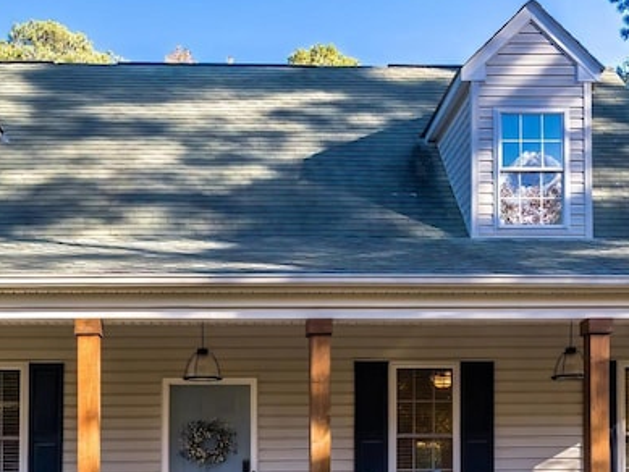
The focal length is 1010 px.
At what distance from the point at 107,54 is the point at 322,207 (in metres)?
24.9

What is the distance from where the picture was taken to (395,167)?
38.6 ft

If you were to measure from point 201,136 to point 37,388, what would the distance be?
12.0 feet

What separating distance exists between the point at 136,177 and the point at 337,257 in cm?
292

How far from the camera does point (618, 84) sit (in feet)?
44.1

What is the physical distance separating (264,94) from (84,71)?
2388 millimetres

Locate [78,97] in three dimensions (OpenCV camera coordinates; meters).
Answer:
(-2.95, -1.73, 12.55)

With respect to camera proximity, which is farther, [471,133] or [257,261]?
[471,133]

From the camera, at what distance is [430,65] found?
13793 mm

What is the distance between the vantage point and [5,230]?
996cm

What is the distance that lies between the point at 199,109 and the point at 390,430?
4.65 meters

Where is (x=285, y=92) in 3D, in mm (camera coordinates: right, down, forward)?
(-401, -1798, 13105)

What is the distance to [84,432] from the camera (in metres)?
8.53

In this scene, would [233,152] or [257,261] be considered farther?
[233,152]

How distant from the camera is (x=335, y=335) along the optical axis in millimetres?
10617

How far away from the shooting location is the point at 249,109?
12661 mm

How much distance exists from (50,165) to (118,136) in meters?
0.99

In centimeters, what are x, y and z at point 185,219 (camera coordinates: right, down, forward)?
(-134, -17, 1043)

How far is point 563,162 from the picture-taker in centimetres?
1089

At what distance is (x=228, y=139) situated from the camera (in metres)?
12.0
